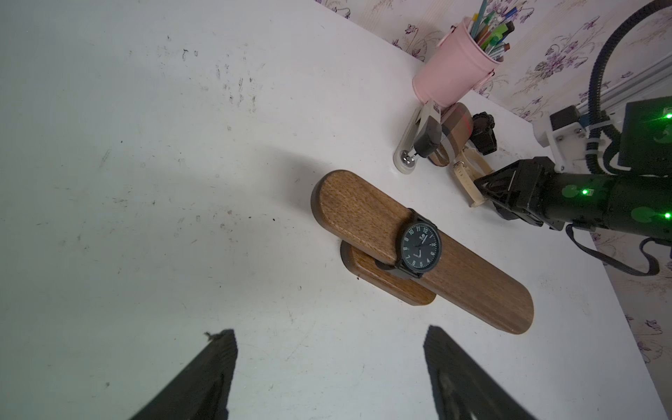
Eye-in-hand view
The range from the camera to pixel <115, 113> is 0.217m.
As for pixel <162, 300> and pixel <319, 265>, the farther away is pixel <319, 265>.
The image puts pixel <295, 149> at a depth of 0.290m.
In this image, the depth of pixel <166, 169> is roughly 0.220m.
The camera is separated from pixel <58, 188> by 0.182m.
